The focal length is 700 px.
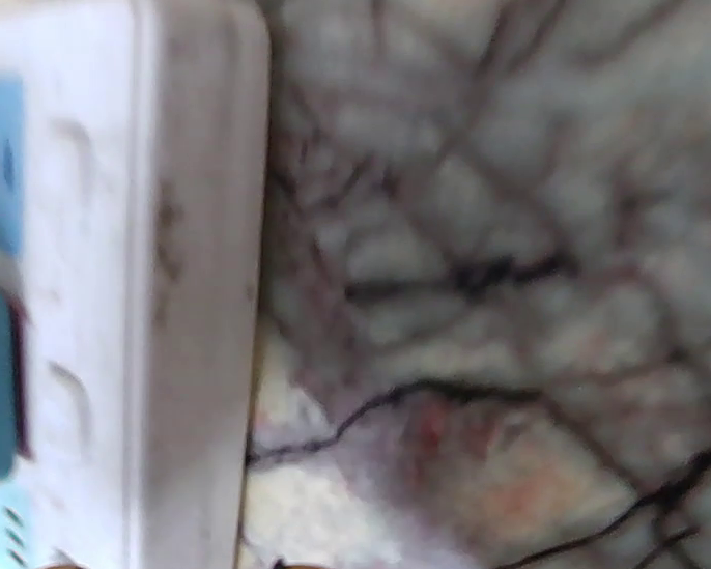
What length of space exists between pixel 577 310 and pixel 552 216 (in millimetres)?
13

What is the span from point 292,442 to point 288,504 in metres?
0.013

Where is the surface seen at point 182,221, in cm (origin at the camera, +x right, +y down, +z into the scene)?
(-2.6, -0.9, 10.2)

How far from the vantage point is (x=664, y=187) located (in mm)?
81

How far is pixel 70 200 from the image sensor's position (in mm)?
102

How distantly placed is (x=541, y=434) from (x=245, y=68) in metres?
0.072

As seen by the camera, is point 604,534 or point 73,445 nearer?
point 604,534

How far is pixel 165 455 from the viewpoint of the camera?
10.9 cm

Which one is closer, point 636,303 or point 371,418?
point 636,303

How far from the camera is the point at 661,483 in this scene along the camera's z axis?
86 millimetres

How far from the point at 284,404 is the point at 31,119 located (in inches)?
2.62

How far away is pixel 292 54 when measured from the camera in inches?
4.36

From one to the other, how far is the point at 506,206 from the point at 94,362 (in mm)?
67

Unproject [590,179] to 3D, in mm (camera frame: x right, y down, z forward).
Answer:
(31, -13, 87)

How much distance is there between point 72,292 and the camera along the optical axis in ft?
0.346

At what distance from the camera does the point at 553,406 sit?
0.095m

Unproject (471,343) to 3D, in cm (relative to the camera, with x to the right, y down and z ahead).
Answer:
(1.7, 0.9, 10.1)

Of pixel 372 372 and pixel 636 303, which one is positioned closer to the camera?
pixel 636 303

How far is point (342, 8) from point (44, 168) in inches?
2.19

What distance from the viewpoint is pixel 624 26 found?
8.0cm

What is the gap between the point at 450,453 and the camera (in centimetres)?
10.5
